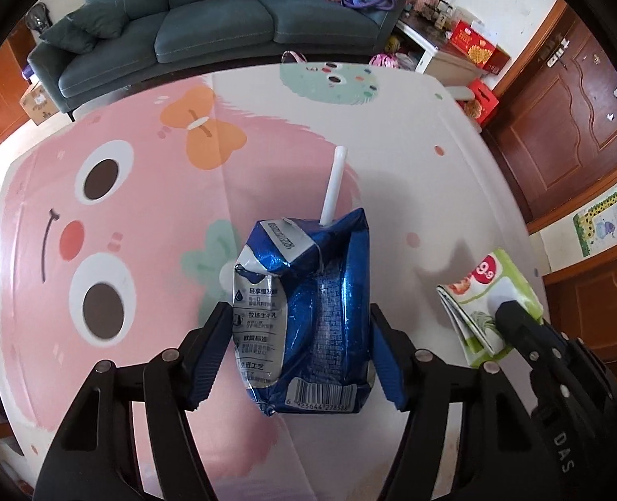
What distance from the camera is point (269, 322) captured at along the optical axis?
12.3 cm

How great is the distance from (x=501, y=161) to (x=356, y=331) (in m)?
2.17

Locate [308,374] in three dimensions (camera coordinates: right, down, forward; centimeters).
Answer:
(0.0, 6.4, 11.6)

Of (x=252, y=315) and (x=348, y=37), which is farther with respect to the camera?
(x=348, y=37)

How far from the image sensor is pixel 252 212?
181mm

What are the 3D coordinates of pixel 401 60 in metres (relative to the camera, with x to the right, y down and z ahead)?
(0.668, -1.337, 1.267)

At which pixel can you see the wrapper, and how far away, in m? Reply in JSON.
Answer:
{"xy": [485, 293], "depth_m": 0.171}

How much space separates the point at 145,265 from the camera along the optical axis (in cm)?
15.5

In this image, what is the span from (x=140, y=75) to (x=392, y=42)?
1684 mm

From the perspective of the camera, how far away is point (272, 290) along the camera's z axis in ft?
0.41

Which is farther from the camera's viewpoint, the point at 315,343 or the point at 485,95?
the point at 485,95

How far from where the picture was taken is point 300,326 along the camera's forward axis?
121 mm

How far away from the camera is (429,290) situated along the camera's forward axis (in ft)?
0.59

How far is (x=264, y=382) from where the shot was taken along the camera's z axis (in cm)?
11.3

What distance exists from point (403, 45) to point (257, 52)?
1.08 m

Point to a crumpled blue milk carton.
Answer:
(305,309)

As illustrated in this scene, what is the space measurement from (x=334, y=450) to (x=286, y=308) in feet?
0.38

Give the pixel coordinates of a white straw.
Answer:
[332,184]

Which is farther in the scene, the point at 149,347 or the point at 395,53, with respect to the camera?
the point at 395,53

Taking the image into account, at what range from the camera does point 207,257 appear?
0.17m
